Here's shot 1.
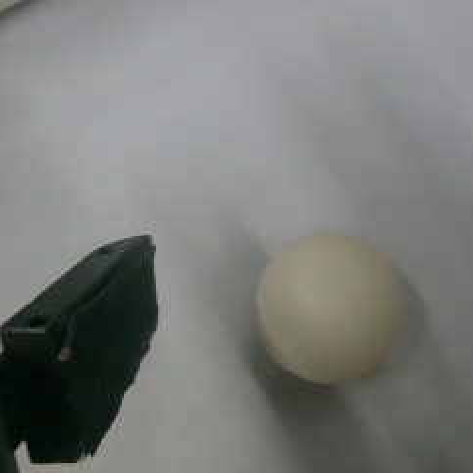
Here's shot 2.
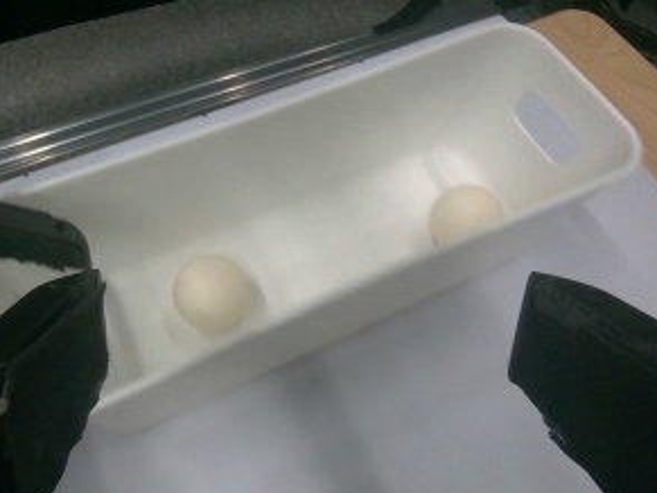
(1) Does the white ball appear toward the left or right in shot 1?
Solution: right
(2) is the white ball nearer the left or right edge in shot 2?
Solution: left
